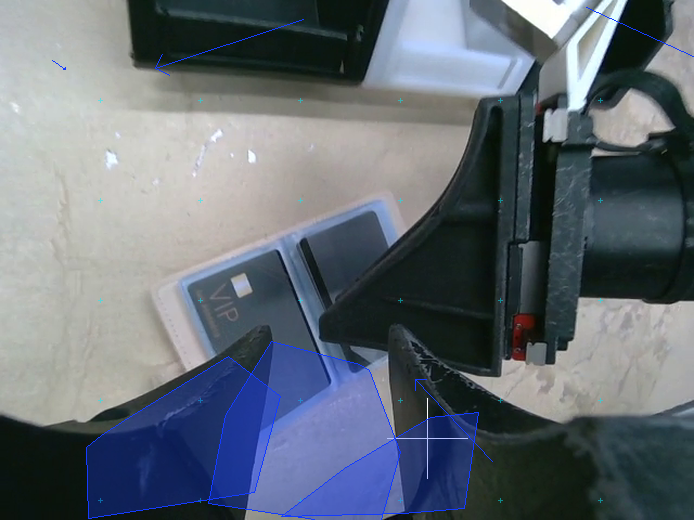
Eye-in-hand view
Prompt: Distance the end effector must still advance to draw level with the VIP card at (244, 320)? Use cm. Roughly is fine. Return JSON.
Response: {"estimate_cm": 5}

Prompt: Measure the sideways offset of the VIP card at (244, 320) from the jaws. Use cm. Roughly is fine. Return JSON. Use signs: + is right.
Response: {"right_cm": -5}

